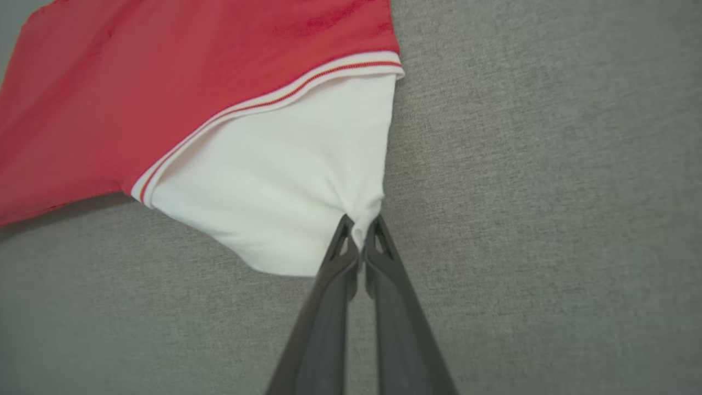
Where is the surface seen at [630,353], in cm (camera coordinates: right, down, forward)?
(11.8, 6.6, 10.8)

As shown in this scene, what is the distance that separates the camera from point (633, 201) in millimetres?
113

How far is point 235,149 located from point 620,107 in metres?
0.187

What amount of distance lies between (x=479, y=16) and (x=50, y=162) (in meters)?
0.315

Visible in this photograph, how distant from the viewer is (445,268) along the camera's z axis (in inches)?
5.08

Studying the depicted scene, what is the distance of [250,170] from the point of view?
0.456 ft

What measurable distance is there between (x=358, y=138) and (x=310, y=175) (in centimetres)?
2.9

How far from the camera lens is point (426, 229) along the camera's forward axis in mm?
133

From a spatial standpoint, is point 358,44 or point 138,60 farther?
point 138,60

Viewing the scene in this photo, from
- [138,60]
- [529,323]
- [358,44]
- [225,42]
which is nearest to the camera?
[529,323]

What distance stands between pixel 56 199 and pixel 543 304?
1.027ft

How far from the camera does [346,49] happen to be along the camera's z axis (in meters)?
0.145

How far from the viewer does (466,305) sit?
0.411 ft

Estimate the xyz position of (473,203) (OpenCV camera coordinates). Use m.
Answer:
(0.058, 0.003, 0.129)

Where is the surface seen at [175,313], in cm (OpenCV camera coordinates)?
(-10.8, 7.2, 16.4)

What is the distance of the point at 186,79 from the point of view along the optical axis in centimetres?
17.2

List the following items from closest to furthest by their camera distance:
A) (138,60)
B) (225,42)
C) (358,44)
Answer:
(358,44) < (225,42) < (138,60)

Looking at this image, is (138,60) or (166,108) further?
(138,60)

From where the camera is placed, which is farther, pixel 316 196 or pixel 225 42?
pixel 225 42

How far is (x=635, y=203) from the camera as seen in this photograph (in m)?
0.113

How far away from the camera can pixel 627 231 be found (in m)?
0.112

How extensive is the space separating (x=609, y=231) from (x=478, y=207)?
5.5 cm

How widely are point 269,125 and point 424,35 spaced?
99mm
